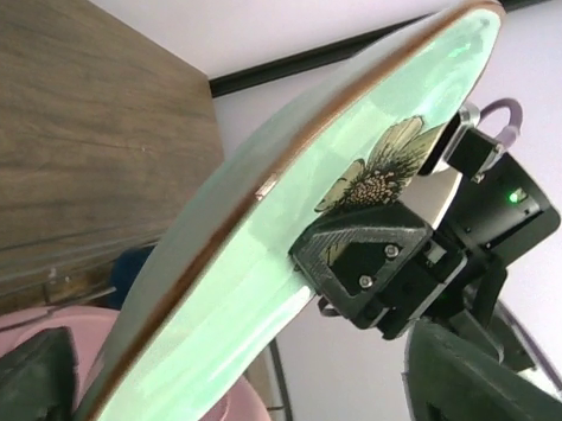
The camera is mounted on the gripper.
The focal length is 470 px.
| the dish rack at (58, 272) horizontal side vs hand | Left |
| the dish rack at (58, 272) forward distance from tips along the approach axis | 0.24 m |
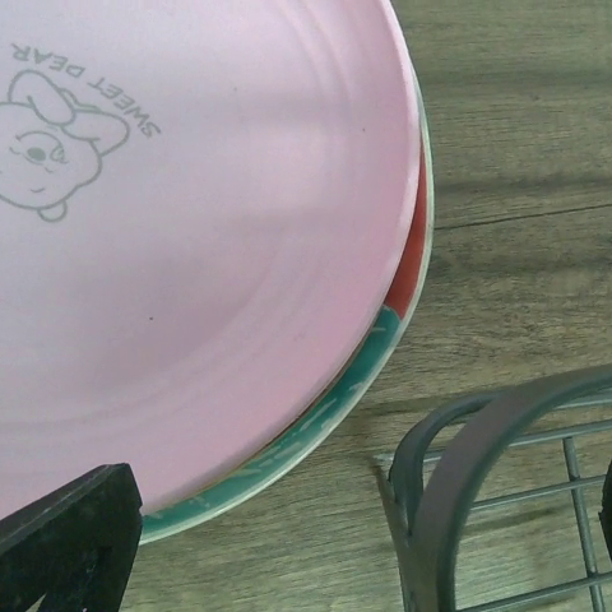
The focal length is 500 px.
| the pink plate at (185, 181) horizontal side vs hand | Left |
| the pink plate at (185, 181) forward distance from tips along the approach axis | 0.07 m |
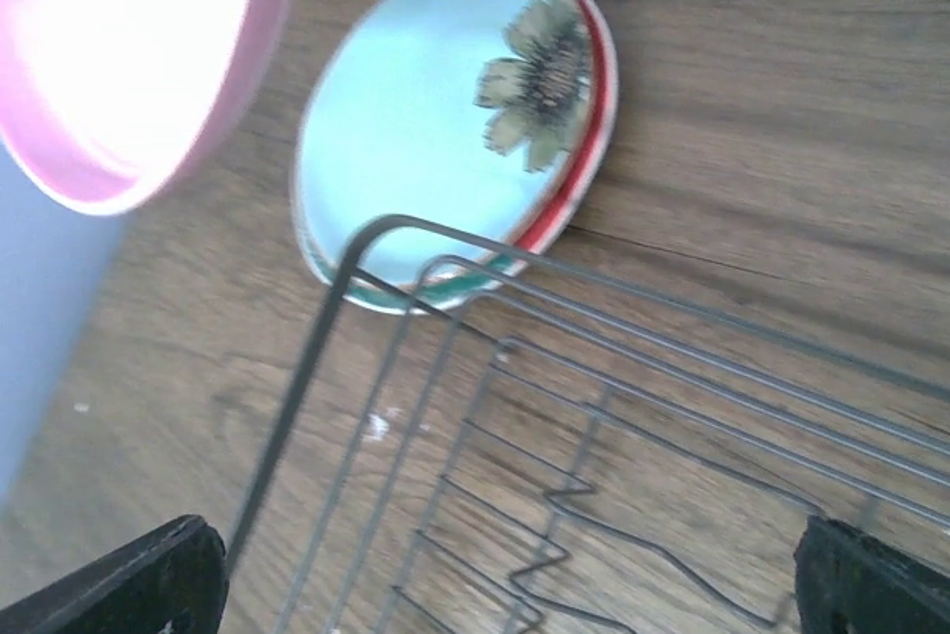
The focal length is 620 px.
| the pink plate at (134, 58) horizontal side vs hand | Left |
| the pink plate at (134, 58) forward distance from tips along the approach axis | 0.17 m |
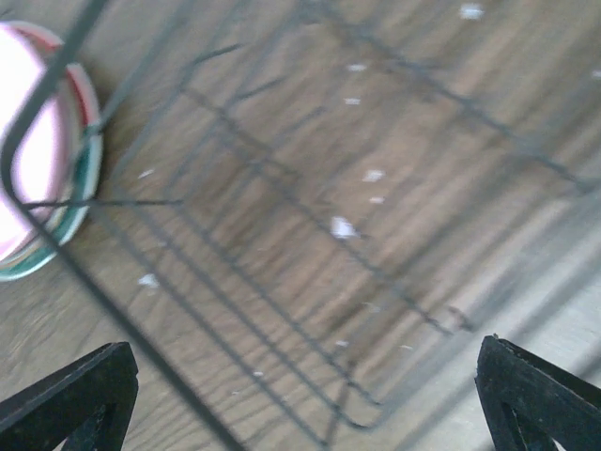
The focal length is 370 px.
| the pink plate at (40, 159) horizontal side vs hand | Left |
| the pink plate at (40, 159) forward distance from tips along the approach axis | 0.22 m |
